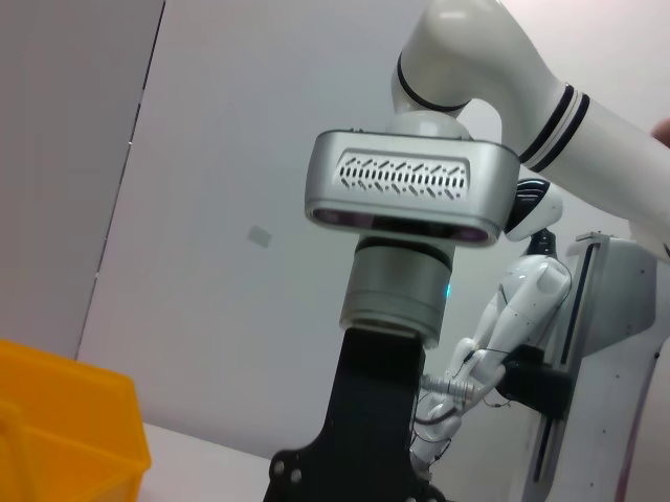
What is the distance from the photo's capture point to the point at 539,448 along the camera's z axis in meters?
1.986

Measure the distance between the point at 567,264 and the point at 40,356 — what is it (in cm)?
184.2

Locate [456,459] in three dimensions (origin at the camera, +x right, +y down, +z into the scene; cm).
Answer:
(51.3, 82.2, 255.9)

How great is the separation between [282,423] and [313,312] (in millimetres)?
147

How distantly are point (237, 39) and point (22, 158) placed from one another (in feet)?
1.064

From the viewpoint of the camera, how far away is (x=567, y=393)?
191.3cm

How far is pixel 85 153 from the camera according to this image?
754 millimetres

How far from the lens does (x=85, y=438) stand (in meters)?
0.512

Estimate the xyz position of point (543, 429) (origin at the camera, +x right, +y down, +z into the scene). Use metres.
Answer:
(0.666, 0.544, 1.988)

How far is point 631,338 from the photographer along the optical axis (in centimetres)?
185.9

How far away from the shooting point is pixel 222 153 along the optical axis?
2.738 feet

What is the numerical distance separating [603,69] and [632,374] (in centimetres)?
124.0

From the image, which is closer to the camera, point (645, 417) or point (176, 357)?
point (176, 357)

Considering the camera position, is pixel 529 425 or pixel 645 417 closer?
pixel 529 425

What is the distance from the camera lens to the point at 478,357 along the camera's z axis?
1.866 metres

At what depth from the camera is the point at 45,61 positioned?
64.4 cm

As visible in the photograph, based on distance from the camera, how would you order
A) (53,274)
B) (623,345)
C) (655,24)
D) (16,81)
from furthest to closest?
1. (655,24)
2. (623,345)
3. (53,274)
4. (16,81)

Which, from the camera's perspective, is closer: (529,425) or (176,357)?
(176,357)

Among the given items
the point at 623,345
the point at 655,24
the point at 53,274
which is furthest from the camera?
the point at 655,24

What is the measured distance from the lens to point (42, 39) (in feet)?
2.068

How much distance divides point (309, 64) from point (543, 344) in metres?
1.423

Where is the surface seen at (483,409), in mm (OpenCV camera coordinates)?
(612, 617, 2535)

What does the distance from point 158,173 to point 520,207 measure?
145.4 centimetres
